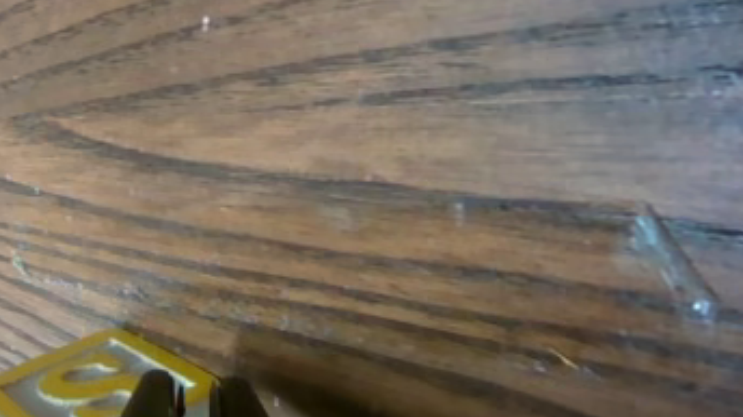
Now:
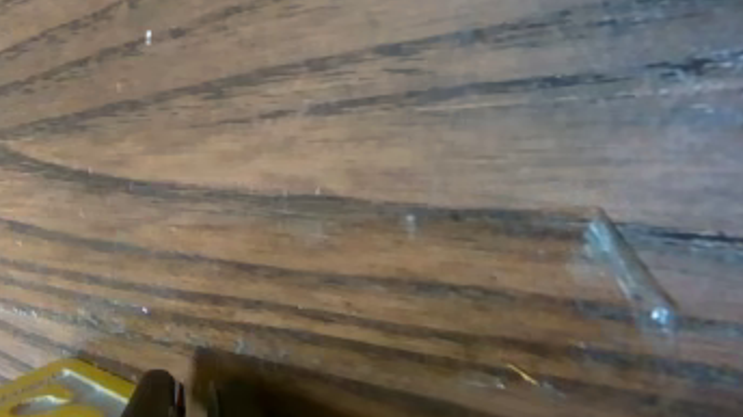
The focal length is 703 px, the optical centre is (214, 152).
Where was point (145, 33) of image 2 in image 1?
[202, 19]
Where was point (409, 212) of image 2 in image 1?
[458, 200]
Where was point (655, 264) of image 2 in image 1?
[699, 258]
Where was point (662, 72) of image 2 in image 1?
[715, 74]
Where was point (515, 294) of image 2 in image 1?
[559, 282]
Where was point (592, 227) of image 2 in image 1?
[639, 221]
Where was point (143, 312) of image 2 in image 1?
[190, 287]
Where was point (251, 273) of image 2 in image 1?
[298, 253]
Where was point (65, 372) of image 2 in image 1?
[112, 342]
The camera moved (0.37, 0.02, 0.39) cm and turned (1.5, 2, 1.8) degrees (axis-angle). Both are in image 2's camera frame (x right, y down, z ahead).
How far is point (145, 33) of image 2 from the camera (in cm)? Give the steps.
Match in image 1: (202, 19)
Lens distortion: small
Without the rotation = (202, 19) rotated by (-1.5, -2, -1.8) degrees = (174, 39)
Shift in x = 174 - 145 = 29 px
Pixels from centre = 174 - 214 = -40 px
Depth = (focal length * move right - pixels from centre * move ahead) / shift = (703 * 0.37 - (-40) * 0.39) / 29 = (260.11 - (-15.6)) / 29 = 275.71 / 29 = 9.5 cm
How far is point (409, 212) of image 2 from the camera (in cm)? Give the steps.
Match in image 1: (458, 200)
Lens distortion: small
Without the rotation = (458, 200) rotated by (-1.5, -2, -1.8) degrees = (433, 211)
Shift in x = 433 - 409 = 24 px
Pixels from centre = 433 - 214 = 219 px
Depth = (focal length * move right - pixels from centre * move ahead) / shift = (703 * 0.37 - 219 * 0.39) / 24 = (260.11 - 85.41) / 24 = 174.7 / 24 = 7.3 cm
